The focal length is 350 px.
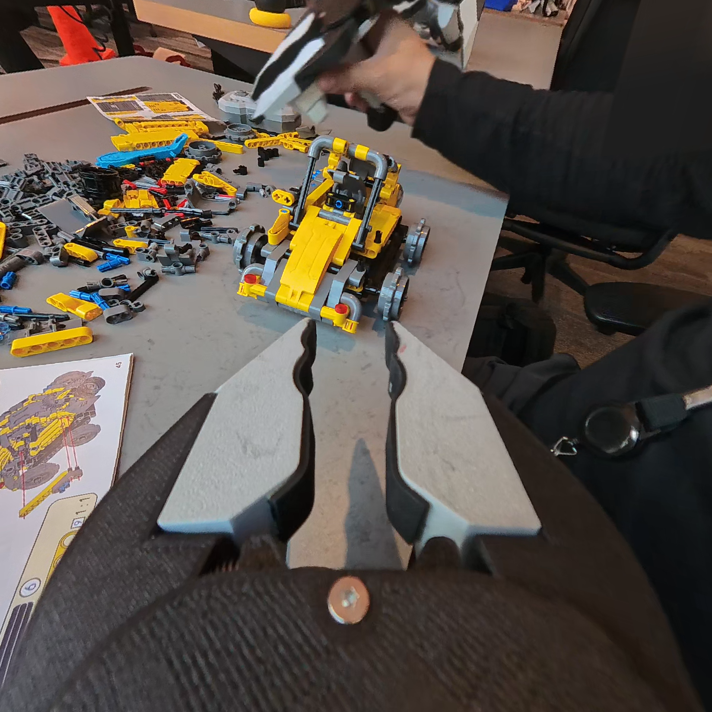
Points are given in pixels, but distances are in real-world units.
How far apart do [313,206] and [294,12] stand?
801 millimetres

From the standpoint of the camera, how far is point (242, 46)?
0.626 metres

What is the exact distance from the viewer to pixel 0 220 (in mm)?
274

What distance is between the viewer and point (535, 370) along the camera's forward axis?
36.6cm

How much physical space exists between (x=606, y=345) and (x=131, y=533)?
1.594 m

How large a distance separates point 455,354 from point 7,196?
1.279ft

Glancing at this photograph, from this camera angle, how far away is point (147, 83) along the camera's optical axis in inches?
22.50

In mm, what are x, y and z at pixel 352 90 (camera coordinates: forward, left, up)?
(365, 4, 278)

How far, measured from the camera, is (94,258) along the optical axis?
0.264 metres

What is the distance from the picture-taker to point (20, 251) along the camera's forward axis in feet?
0.825

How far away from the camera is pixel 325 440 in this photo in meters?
0.192

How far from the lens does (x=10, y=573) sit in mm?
131

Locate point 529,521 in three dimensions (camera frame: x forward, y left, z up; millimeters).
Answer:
(64, -32, -30)

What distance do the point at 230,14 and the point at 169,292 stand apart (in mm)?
680

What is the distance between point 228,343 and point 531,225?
114.1cm

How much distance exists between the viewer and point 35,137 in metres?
0.391

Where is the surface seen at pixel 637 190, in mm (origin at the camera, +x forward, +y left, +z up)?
(329, -263, 154)
